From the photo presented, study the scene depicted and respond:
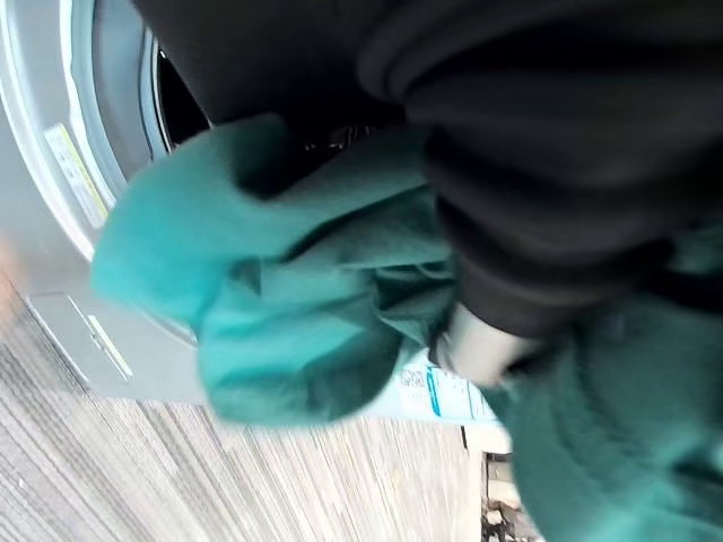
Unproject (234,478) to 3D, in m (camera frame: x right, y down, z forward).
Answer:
(-0.295, 0.410, 0.777)

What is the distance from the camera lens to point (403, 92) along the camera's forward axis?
7.4 cm

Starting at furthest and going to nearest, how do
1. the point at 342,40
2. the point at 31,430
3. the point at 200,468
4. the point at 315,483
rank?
the point at 315,483 → the point at 200,468 → the point at 31,430 → the point at 342,40

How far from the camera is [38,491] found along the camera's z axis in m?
0.454

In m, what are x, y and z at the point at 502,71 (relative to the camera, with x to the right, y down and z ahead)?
(0.023, -0.038, 0.062)

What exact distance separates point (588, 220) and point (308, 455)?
1.108m

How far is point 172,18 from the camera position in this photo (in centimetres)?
7.9

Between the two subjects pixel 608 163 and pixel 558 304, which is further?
pixel 558 304

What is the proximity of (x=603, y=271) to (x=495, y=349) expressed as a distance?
0.150 feet

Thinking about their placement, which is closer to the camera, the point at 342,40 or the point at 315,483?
the point at 342,40

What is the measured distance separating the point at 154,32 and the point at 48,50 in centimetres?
34.2

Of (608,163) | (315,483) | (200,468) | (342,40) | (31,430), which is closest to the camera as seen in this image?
(608,163)

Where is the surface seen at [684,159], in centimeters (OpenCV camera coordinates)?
(5.8, -2.4, 6.5)

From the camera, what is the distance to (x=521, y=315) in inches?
4.04

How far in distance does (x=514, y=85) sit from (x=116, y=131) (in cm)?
39.3

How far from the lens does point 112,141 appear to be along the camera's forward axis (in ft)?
1.098

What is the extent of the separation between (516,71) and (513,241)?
35mm

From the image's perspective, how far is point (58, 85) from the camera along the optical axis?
311 mm

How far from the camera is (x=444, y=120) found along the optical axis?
7.3 cm

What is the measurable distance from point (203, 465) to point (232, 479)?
98mm

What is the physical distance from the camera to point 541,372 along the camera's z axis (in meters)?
0.124

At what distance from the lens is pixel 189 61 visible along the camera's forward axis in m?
0.091

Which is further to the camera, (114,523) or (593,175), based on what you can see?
(114,523)
